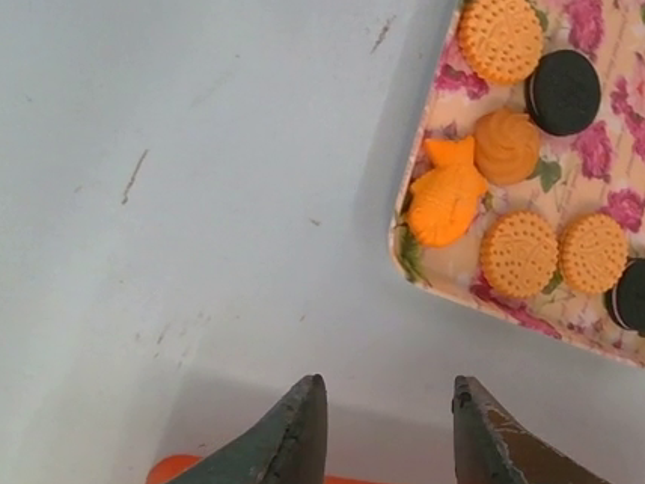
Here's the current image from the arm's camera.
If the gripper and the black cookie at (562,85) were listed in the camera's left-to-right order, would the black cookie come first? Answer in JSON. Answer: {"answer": "no"}
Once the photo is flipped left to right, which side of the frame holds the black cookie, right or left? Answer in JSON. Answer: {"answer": "left"}
